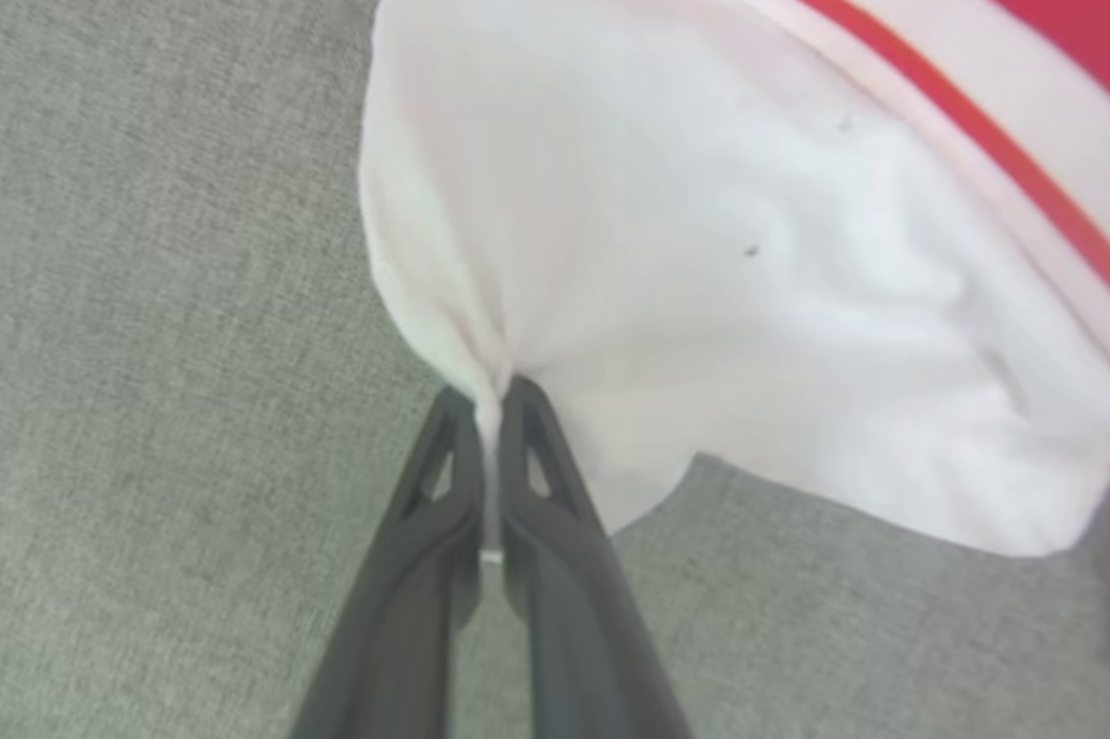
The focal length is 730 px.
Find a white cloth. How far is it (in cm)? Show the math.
Position in the image: (678, 239)
Edges: (377, 19), (1037, 553)
Span in the image = sqrt((1037 - 377)**2 + (553 - 19)**2) = 849 px
True span ~ 15.1 cm
Depth = focal length * true span / span in the image = 730 * 15.1 / 849 = 13.0 cm
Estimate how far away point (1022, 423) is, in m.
0.121
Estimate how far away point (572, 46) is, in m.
0.124
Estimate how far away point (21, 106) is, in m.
0.147
